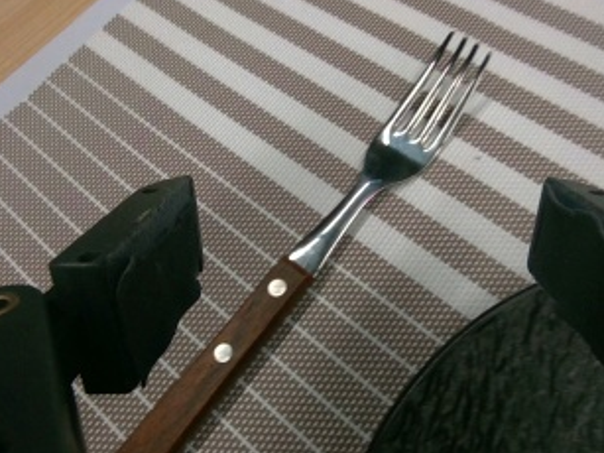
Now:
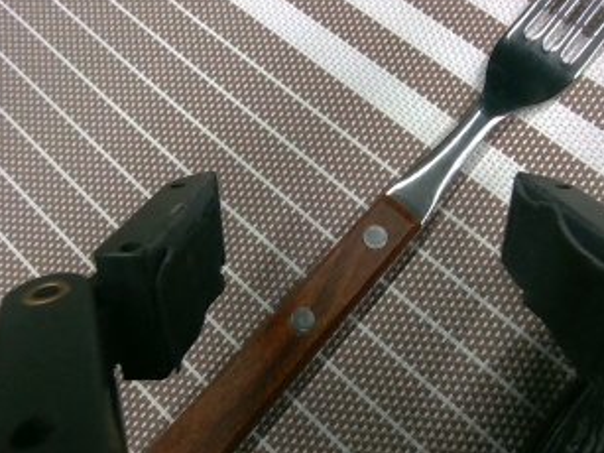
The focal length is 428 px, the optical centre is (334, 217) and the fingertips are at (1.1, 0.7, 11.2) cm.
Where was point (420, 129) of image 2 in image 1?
[318, 203]
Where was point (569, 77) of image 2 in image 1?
[428, 159]
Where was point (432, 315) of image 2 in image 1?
[327, 346]
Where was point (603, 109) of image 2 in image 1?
[453, 181]
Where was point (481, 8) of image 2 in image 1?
[364, 111]
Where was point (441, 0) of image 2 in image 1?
[335, 107]
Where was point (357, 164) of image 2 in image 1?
[271, 233]
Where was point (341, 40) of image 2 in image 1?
[261, 139]
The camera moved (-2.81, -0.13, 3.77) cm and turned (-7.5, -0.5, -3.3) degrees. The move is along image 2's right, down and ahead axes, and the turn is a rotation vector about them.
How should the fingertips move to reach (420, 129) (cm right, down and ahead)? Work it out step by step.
Same point in image 1: (318, 203)
Lens distortion: small
With the camera's turn undone = (318, 203) rotated by (7.5, 0.5, 3.3) degrees = (324, 146)
Shift in x = 324 − 420 = -96 px
Pixels from centre = 324 − 334 = -10 px
Depth = (focal length × move right − pixels from centre × move ahead) / shift = (428 × (-2.81) − (-10) × 3.77) / (-96) = (-1202.68 − (-37.7)) / (-96) = -1164.98 / (-96) = 12.1 cm
Right of the camera = (x − centre x) × depth / focal length = (420 − 334) × 12.1 / 428 = 2.4 cm
Down from the camera = (y − centre y) × depth / focal length = (129 − 217) × 12.1 / 428 = -2.5 cm
Offset = (right, down, depth) − fingertips = (2.4, -2.5, 12.1) − (1.1, 0.7, 11.2) = (1.3, -3.2, 0.9) cm
Would the fingertips close on that exact spot? no
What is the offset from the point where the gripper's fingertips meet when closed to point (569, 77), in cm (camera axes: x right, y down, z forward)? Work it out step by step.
Same point in image 1: (428, 159)
Lens distortion: small
With the camera's turn undone = (428, 159) rotated by (7.5, 0.5, 3.3) degrees = (439, 106)
Shift in x = 439 − 569 = -130 px
Pixels from centre = 439 − 334 = 105 px
Depth = (focal length × move right − pixels from centre × move ahead) / shift = (428 × (-2.81) − 105 × 3.77) / (-130) = (-1202.68 − 395.85) / (-130) = -1598.53 / (-130) = 12.3 cm
Right of the camera = (x − centre x) × depth / focal length = (569 − 334) × 12.3 / 428 = 6.8 cm
Down from the camera = (y − centre y) × depth / focal length = (77 − 217) × 12.3 / 428 = -4.0 cm
Offset = (right, down, depth) − fingertips = (6.8, -4.0, 12.3) − (1.1, 0.7, 11.2) = (5.7, -4.7, 1.1) cm
Would the fingertips close on that exact spot? no
